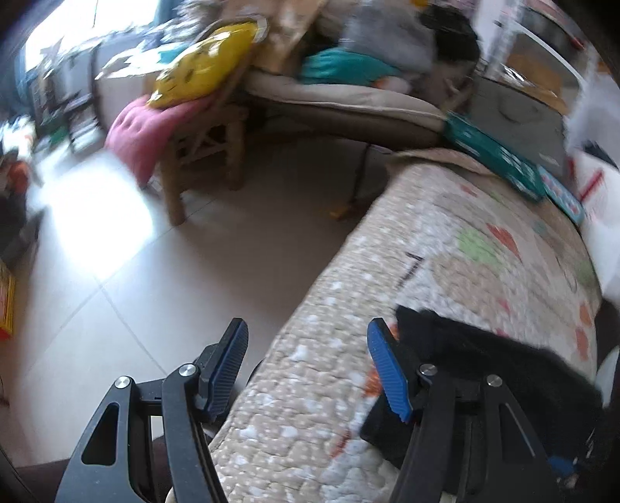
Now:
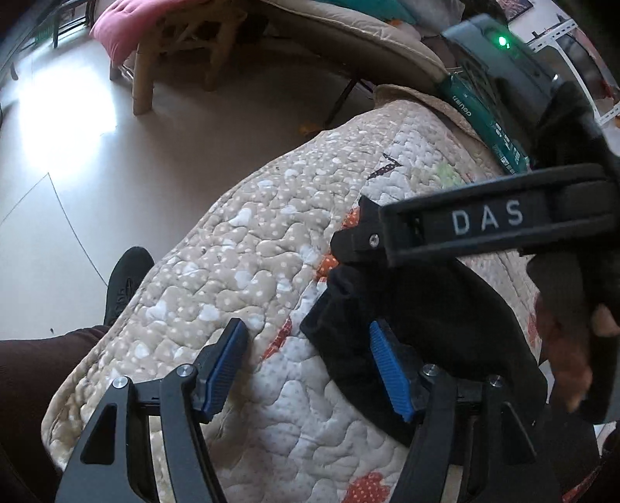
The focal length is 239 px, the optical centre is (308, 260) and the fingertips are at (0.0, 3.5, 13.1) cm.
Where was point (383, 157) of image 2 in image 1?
[408, 257]
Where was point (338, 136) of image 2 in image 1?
[365, 242]
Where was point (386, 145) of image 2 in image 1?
[408, 240]
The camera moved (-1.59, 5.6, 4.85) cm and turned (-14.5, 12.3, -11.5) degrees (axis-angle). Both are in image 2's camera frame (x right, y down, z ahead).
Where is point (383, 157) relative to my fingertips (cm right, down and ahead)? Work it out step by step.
Same point in image 1: (408, 257)
Lens distortion: too large to triangulate
Depth ≈ 22.9 cm
Right of the camera ≈ 8.1 cm
Down from the camera ≈ -11.0 cm
Offset = (right, down, depth) - fingertips = (8.1, -11.0, 22.9) - (0.0, 3.5, 13.1) = (8.1, -14.5, 9.8) cm
Between the fingers? no
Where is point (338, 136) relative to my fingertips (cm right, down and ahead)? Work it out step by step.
Same point in image 1: (365, 242)
Lens distortion: too large to triangulate
Depth ≈ 25.8 cm
Right of the camera ≈ 3.6 cm
Down from the camera ≈ -14.8 cm
Offset = (right, down, depth) - fingertips = (3.6, -14.8, 25.8) - (0.0, 3.5, 13.1) = (3.6, -18.3, 12.7) cm
Between the fingers? no
